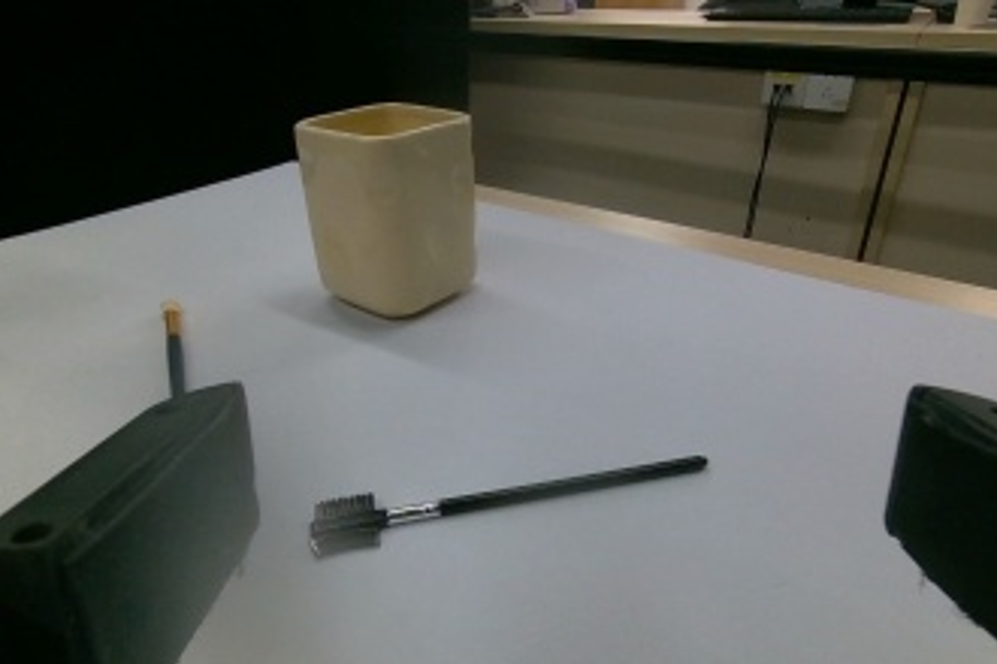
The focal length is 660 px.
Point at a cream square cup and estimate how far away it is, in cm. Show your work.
Pixel: (388, 209)
Edges: (310, 218), (472, 204)
Span in the image = sqrt((472 - 310)**2 + (218 - 204)**2) = 163 px
Real span ~ 9.7 cm
Distance from the camera = focal length * real span / span in the image = 660 * 9.7 / 163 = 39.3 cm
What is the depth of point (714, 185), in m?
1.50
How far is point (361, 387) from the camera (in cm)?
33.9
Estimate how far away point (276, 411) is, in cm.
32.1
